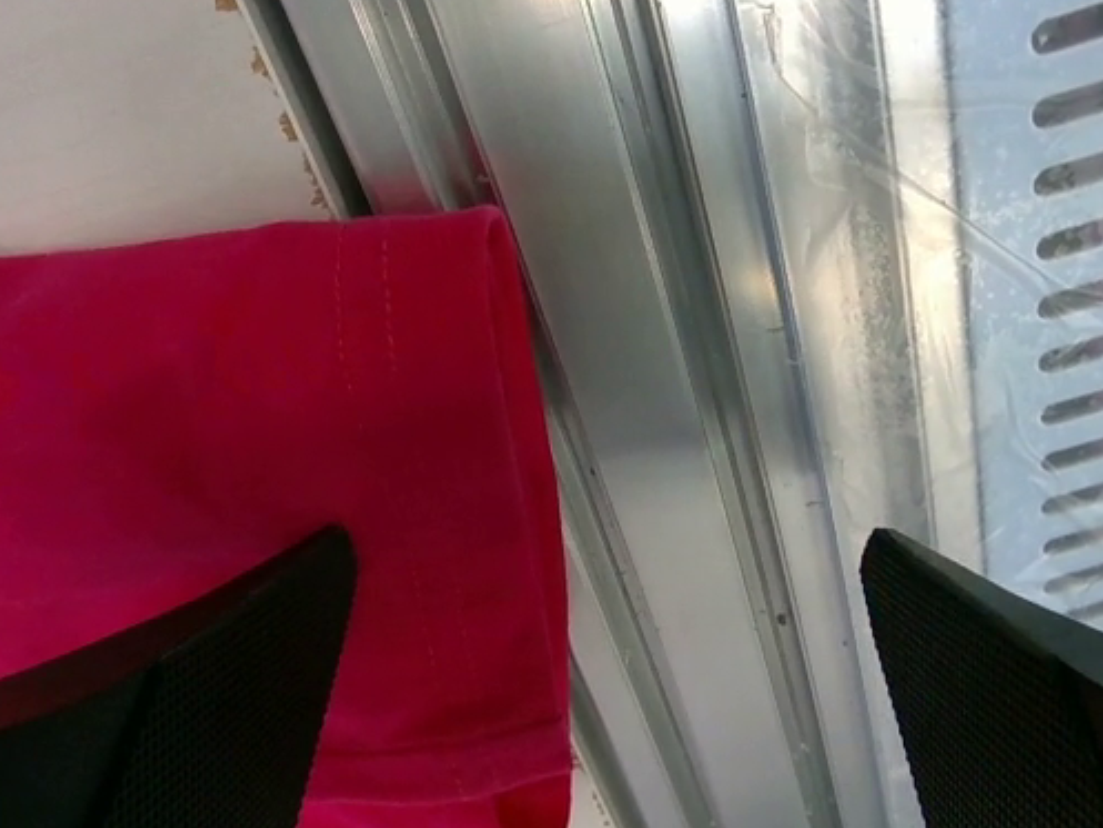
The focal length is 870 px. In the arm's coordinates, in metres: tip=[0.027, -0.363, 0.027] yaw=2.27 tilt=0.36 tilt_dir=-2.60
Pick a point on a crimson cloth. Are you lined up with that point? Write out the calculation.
Crimson cloth: pixel (143, 418)
Spot straight below the gripper: (601, 494)
Gap right in the image: about -0.068 m
Gap up in the image: about 0.029 m
Image right, in the arm's axes = (cos(yaw), sin(yaw)) = (cos(2.27), sin(2.27)) = (-0.644, 0.765)
Image up, in the arm's axes = (-sin(yaw), cos(yaw)) = (-0.765, -0.644)
Move = gap right * image right + gap up * image up = -0.068 * (-0.644, 0.765) + 0.029 * (-0.765, -0.644) = (0.022, -0.071) m
Target = tip + move = (0.027, -0.363) + (0.022, -0.071) = (0.049, -0.434) m
Length of the move = sqrt(0.022^2 + (-0.071)^2) = 0.074 m
Lined up (within 0.02 m)? 0.074 >= 0.02, so no
